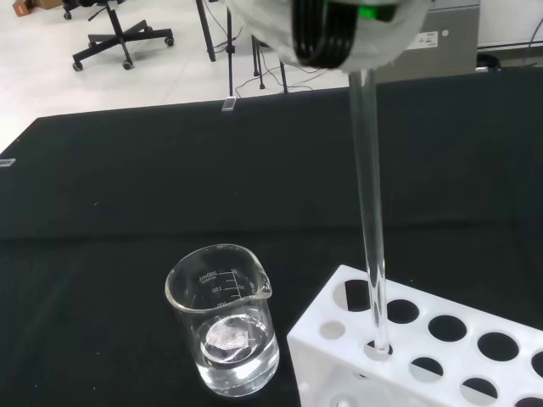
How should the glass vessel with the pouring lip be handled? Gently, keeping it upright to avoid spills
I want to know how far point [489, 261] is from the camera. Maybe 46.6 cm.
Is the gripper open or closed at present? Closed around a clear object
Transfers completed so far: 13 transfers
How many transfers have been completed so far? 13 transfers
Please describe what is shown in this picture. A robotic gripper holds a clear glass tube or rod upright over a white rack with round holes, beside a glass vessel of clear liquid on a black-covered table.
